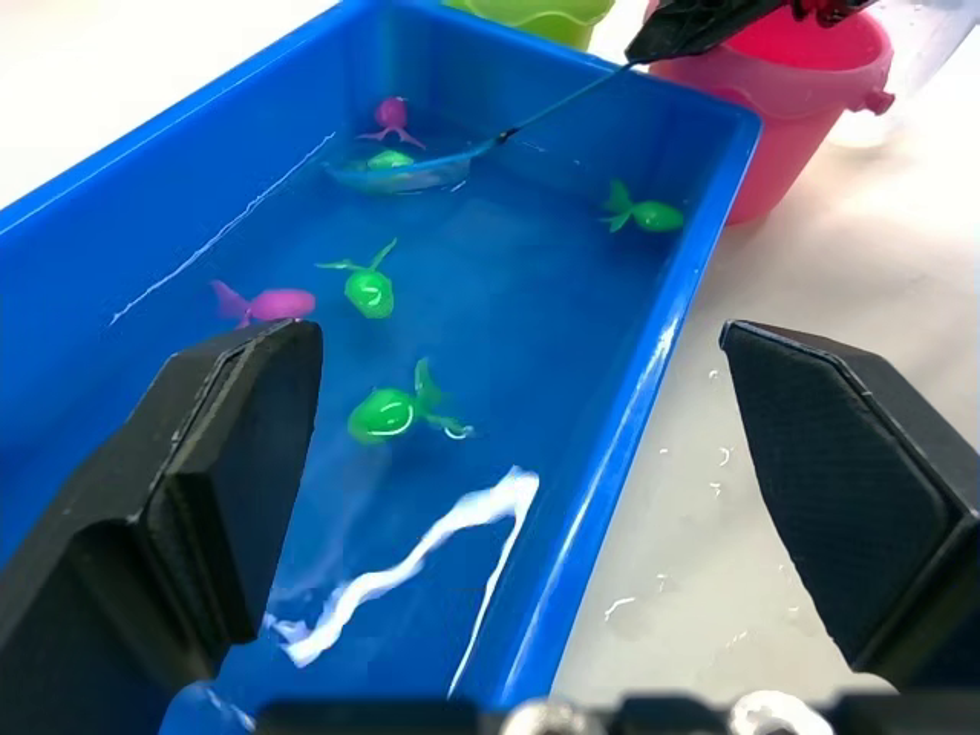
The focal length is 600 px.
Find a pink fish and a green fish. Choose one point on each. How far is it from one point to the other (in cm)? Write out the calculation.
Pink fish: pixel (273, 305), depth: about 23.0 cm
Green fish: pixel (386, 414), depth: about 21.3 cm
Difference across the image: about 6.1 cm
Depth difference = 23.0 - 21.3 = 1.7 cm
Straight-line distance = sqrt(difference across the image^2 + depth difference^2) = sqrt(6.1^2 + 1.7^2) = 6.3 cm
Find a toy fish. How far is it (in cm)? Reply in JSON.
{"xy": [369, 290], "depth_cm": 23.4}
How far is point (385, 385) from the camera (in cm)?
22.6
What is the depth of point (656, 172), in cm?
27.9
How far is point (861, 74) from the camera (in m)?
0.25
